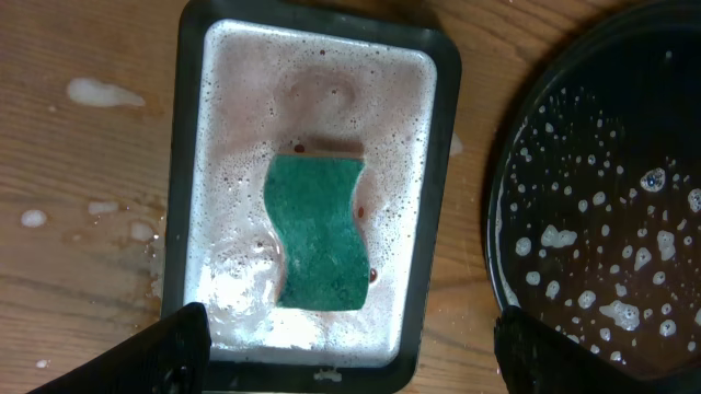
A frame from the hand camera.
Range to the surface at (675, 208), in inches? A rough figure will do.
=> 13 inches
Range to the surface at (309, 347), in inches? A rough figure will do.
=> 11 inches
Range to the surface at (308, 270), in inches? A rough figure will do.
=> 10 inches
